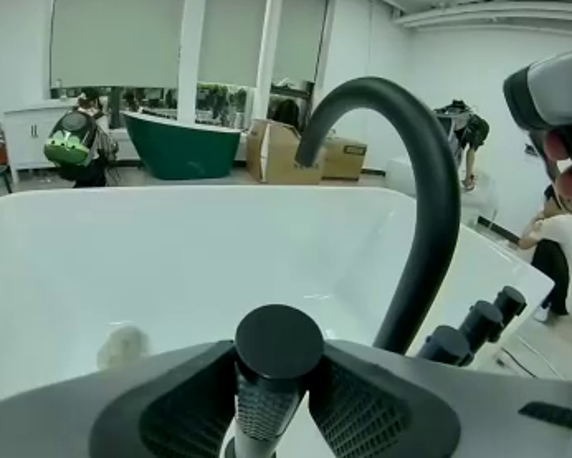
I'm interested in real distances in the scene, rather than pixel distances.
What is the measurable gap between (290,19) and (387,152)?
2467 millimetres

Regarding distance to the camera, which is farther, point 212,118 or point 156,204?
point 212,118

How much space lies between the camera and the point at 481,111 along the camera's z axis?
2.480 metres

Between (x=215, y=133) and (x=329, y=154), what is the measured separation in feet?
4.483

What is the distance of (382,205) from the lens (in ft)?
3.296

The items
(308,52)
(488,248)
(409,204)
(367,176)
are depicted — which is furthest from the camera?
(367,176)

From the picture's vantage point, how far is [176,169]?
2.261 metres

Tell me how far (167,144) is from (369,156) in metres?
2.958

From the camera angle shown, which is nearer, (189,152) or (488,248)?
(488,248)

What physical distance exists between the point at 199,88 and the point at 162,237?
2675mm

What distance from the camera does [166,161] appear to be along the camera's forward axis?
218.3 cm

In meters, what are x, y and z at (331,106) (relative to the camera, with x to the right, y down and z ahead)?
(0.043, -0.112, 0.214)

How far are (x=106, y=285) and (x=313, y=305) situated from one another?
779 millimetres

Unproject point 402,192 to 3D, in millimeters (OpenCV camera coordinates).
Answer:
(1549, -475, 3149)

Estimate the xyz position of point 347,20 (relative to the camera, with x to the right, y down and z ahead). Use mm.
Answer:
(870, -2768, 2701)

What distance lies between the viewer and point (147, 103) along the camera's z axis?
250.9 cm

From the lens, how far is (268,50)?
263.6 centimetres

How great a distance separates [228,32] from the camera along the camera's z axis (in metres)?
2.425

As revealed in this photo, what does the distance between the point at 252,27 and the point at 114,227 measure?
3.065m

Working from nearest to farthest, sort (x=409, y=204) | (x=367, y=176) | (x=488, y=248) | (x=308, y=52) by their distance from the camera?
(x=488, y=248), (x=409, y=204), (x=308, y=52), (x=367, y=176)

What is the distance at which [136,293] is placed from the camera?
2.323 feet

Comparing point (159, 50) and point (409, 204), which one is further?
point (159, 50)

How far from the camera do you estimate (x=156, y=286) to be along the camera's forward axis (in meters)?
0.736
